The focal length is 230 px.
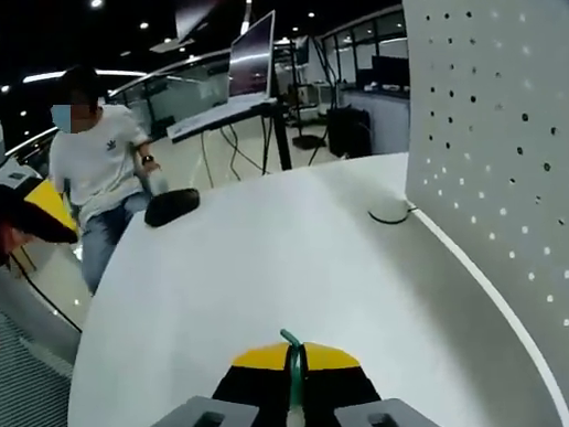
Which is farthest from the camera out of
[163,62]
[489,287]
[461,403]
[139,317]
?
[163,62]

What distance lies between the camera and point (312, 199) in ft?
1.04

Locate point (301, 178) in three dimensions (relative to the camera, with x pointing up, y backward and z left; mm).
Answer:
(58, -380, -28)

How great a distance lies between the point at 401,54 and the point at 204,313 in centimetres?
483.1

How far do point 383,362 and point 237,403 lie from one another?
4.63 inches

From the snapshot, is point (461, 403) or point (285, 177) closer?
point (461, 403)

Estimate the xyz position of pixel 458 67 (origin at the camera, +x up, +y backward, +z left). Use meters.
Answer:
(0.128, -0.125, -0.141)

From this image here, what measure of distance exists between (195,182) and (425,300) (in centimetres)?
285.8

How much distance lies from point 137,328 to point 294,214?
0.23 meters

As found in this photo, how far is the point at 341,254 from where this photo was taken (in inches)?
8.71

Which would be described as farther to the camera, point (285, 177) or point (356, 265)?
point (285, 177)

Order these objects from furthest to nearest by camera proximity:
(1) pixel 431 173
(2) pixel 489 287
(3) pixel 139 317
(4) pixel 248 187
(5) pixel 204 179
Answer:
1. (5) pixel 204 179
2. (4) pixel 248 187
3. (1) pixel 431 173
4. (3) pixel 139 317
5. (2) pixel 489 287

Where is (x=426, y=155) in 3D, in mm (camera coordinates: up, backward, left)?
(66, -211, -149)

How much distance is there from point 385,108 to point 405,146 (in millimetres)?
400

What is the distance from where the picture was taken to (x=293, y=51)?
2.44m

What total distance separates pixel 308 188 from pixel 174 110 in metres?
6.78

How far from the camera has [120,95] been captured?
4.85 meters

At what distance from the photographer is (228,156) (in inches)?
130.76

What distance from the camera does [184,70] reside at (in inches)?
204.90

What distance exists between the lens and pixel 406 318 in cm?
14.9

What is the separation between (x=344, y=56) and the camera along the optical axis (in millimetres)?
4368

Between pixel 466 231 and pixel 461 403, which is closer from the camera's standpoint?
pixel 461 403

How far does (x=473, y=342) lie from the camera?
11.2 cm
